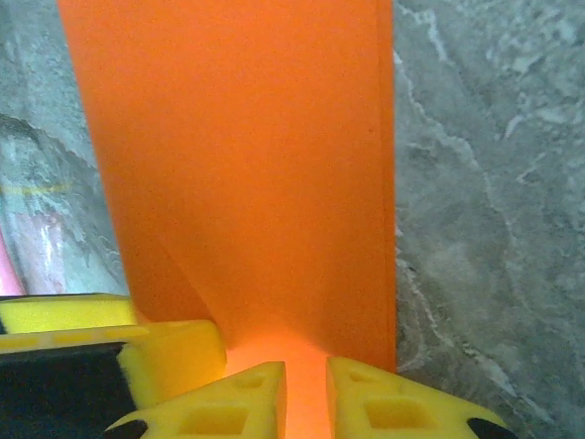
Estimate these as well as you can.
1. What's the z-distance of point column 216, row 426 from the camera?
Roughly 72 mm.
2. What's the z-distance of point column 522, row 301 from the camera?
Roughly 63 mm.
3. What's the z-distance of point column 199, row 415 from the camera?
Roughly 70 mm.
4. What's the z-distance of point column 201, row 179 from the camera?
Roughly 110 mm.
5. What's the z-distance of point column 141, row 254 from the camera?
Roughly 142 mm.
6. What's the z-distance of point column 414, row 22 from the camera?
Roughly 64 mm.
